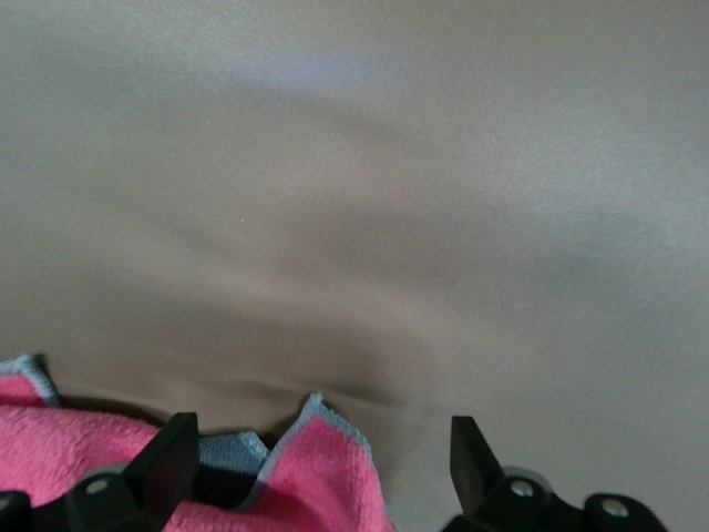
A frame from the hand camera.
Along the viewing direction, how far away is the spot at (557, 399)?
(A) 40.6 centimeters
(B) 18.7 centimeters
(B)
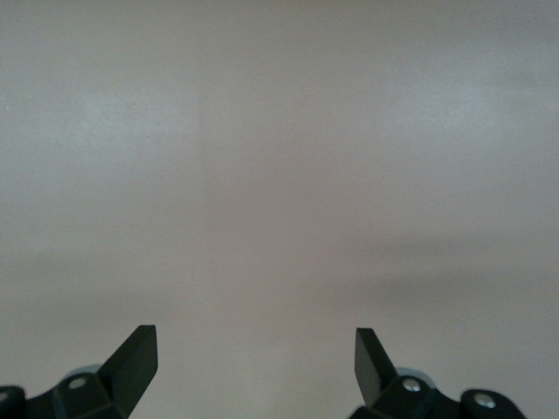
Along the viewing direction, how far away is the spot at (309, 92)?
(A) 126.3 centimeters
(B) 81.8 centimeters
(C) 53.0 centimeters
(C)
